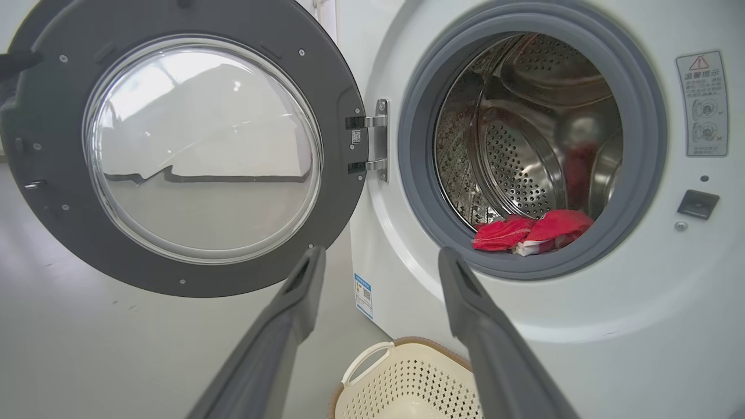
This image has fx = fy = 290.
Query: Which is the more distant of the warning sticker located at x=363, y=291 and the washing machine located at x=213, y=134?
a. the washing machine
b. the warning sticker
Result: b
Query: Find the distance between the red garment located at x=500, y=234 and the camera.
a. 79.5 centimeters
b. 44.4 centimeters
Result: b
